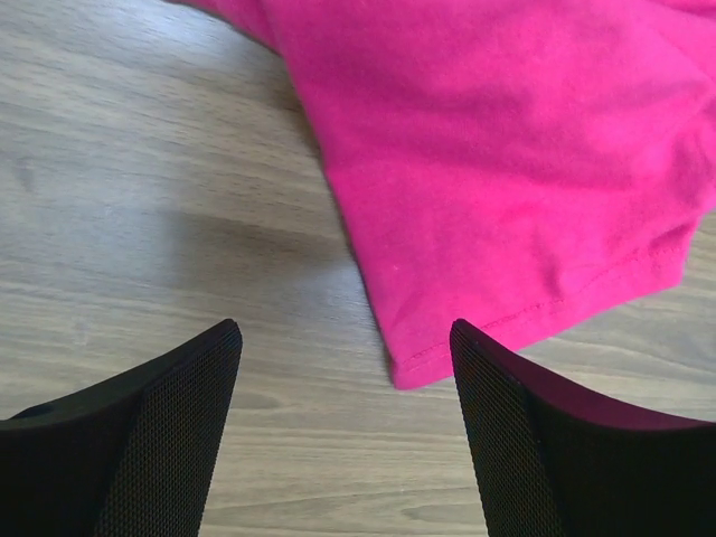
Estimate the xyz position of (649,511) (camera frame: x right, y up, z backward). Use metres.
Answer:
(0.035, -0.029, -0.052)

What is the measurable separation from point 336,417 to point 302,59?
155 mm

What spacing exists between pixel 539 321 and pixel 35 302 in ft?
0.700

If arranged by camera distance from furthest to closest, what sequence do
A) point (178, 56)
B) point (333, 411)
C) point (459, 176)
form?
point (333, 411)
point (459, 176)
point (178, 56)

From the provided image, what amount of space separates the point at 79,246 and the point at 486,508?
154mm

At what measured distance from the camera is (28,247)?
14.9 cm

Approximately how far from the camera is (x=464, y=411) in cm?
13.1

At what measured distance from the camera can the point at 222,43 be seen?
0.138 metres

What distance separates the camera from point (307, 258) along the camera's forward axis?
0.573ft

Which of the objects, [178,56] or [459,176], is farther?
[459,176]

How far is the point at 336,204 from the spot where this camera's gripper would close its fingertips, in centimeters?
4.8

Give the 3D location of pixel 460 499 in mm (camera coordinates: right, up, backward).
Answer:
(59, -134, -260)

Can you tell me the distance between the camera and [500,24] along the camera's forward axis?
14.9 cm

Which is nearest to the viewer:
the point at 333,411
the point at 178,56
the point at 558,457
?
the point at 558,457

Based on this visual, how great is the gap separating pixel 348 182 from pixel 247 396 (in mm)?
104

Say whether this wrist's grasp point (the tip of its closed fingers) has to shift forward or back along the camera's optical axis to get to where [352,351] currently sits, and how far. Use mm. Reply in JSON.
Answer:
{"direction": "forward", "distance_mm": 49}

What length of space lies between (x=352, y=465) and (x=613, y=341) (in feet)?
0.510

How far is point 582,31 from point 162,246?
172 mm

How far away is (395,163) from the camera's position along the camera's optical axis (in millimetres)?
165

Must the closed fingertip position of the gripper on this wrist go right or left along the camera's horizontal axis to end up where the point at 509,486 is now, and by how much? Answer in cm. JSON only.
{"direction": "right", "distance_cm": 3.7}

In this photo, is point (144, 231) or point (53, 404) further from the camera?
point (144, 231)

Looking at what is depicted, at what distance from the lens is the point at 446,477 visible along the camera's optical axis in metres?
0.249

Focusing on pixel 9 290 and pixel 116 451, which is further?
pixel 9 290

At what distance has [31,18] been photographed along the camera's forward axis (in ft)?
0.410

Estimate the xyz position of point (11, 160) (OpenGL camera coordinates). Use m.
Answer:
(-0.111, 0.036, -0.137)

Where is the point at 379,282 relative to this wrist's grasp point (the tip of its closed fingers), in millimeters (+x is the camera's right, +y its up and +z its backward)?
(14, 13, -35)

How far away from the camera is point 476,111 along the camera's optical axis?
163 millimetres
